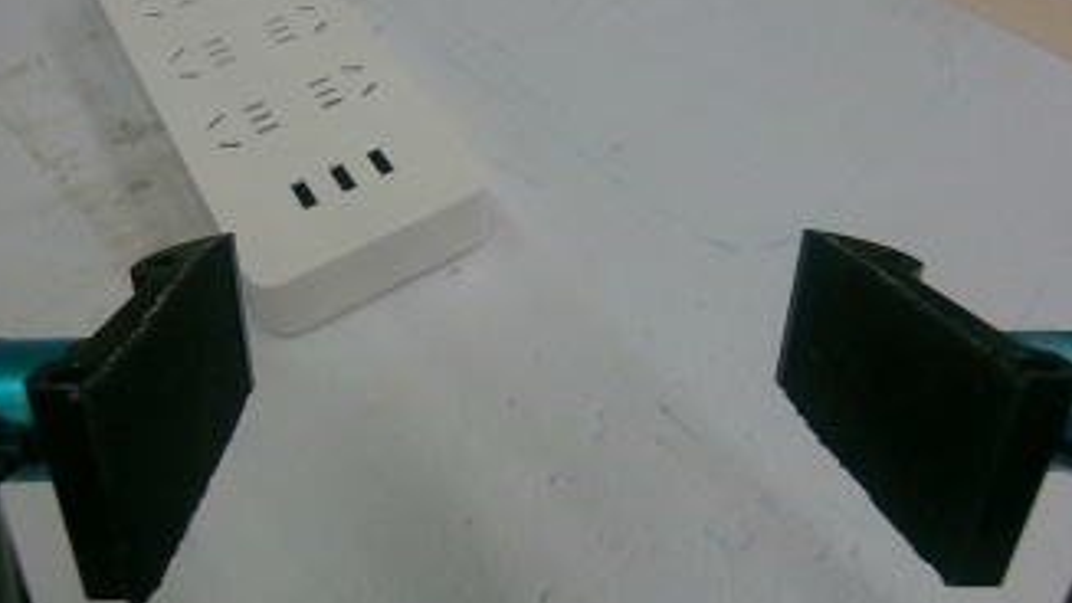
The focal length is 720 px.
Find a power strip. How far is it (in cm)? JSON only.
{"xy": [339, 178], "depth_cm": 23.5}
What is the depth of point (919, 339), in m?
0.083
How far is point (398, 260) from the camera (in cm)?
23.5
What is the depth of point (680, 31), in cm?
32.1
